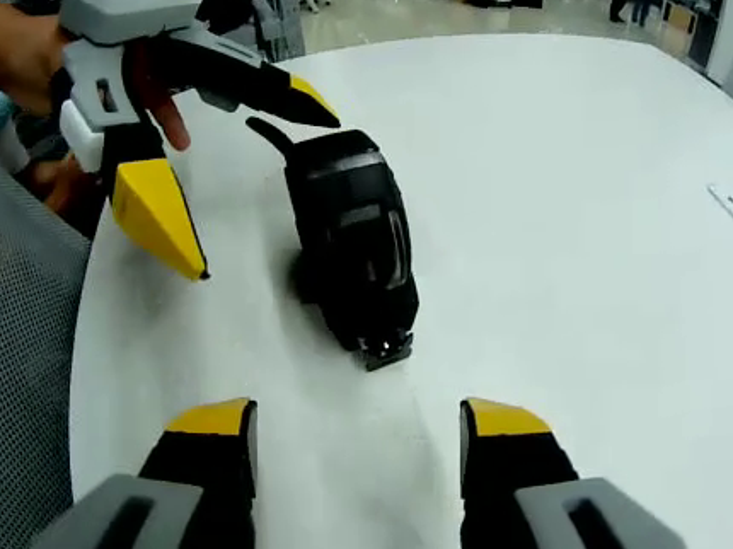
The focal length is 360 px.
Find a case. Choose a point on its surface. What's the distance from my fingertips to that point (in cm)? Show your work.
Where the fingertips would meet: pixel (371, 399), depth ≈ 12.5 cm
Case: pixel (350, 239), depth ≈ 14.4 cm
Forward = object depth - fingertip depth = 14.4 - 12.5 = 1.9 cm
Right of the fingertips ≈ -0.8 cm
Down from the fingertips ≈ -6.0 cm
Total distance = √(forward² + right² + down²) = √(1.9² + (-0.8)² + (-6.0)²) = 6.3 cm
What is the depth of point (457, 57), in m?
0.457
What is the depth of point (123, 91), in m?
0.115
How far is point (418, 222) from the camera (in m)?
0.240
